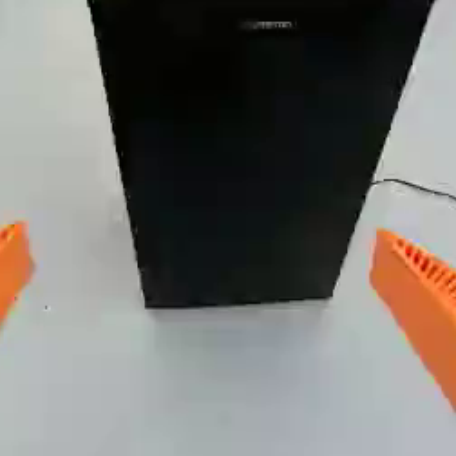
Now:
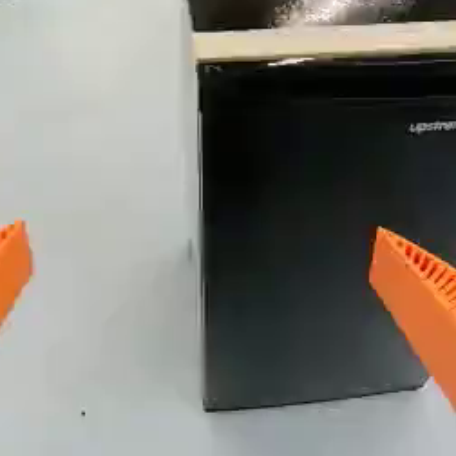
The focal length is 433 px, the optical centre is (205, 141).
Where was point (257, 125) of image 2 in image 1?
[131, 22]
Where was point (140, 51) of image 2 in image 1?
hidden
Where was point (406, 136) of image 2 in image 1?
[240, 35]
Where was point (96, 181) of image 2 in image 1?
[76, 136]
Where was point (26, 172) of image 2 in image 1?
[15, 127]
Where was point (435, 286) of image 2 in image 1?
on the gripper
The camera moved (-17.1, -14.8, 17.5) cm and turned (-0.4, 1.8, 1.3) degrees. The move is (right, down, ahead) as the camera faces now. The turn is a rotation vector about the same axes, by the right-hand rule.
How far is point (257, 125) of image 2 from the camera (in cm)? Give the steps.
Same point in image 1: (131, 22)
Lens distortion: small
Corrected for the turn = (131, 22) rotated by (0.4, -1.8, -1.3) degrees = (114, 20)
Disparity in x = 114 − 257 = -143 px
Pixels from centre = 114 − 205 = -91 px
Depth = (focal length × move right − pixels from centre × move ahead) ÷ disparity = (433 × (-17.1) − (-91) × 17.5) ÷ (-143) = (-7404.3 − (-1592.5)) ÷ (-143) = -5811.8 ÷ (-143) = 40.6 cm
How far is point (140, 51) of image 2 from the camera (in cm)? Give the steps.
Same point in image 1: hidden, so can't triangulate
Depth by eye ≈ 202.0 cm
